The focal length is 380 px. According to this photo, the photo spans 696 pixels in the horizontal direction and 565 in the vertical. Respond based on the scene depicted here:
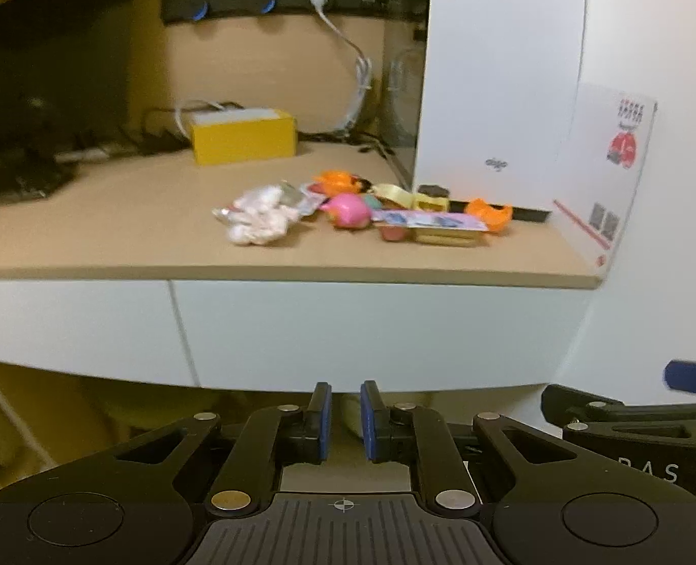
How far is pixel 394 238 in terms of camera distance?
453 millimetres

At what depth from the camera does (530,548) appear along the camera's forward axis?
0.138 ft

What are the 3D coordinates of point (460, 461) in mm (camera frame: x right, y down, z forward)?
(24, 37, 70)

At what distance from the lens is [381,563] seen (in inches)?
1.71

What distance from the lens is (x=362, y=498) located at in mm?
59

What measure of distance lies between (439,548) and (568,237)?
1.888 feet

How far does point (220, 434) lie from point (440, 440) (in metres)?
0.055

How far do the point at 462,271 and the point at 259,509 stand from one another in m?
0.393

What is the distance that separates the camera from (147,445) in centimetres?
7.3

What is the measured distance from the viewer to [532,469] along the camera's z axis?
0.063 meters

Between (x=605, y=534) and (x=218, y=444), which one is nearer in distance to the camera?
(x=605, y=534)

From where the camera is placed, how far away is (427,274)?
41.6 cm

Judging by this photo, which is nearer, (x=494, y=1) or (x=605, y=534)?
(x=605, y=534)

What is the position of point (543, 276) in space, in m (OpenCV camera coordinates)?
(0.245, -0.011, 0.425)

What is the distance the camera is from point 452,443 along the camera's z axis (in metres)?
0.078

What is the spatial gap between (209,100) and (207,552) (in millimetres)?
859

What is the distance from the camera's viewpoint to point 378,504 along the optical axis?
0.188 feet

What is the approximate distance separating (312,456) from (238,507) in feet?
0.133

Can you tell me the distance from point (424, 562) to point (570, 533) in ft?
0.084

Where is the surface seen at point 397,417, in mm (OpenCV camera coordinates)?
(14, 39, 103)

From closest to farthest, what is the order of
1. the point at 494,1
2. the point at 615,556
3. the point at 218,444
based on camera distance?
the point at 615,556, the point at 218,444, the point at 494,1

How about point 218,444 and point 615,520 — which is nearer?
point 615,520

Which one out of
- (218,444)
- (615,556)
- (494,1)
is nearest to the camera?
(615,556)
